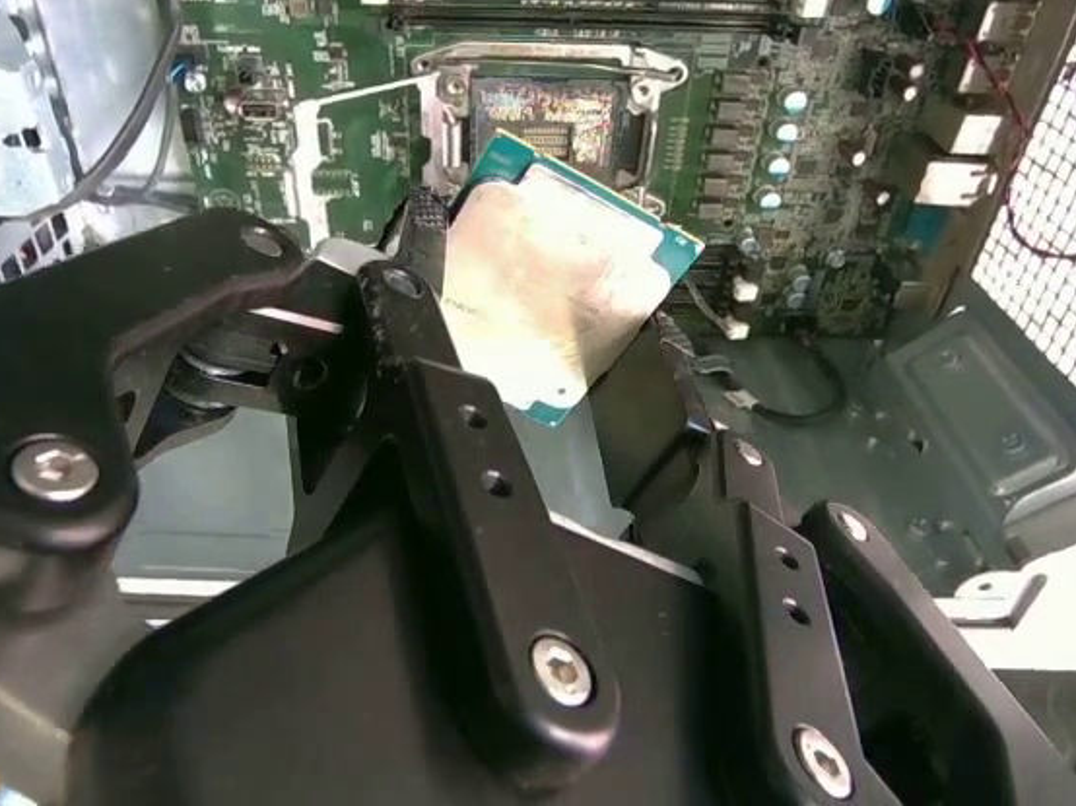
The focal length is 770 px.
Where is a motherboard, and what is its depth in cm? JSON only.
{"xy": [727, 47], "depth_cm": 28.1}
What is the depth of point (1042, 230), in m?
0.255
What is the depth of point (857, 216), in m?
0.319
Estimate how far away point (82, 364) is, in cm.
7.0
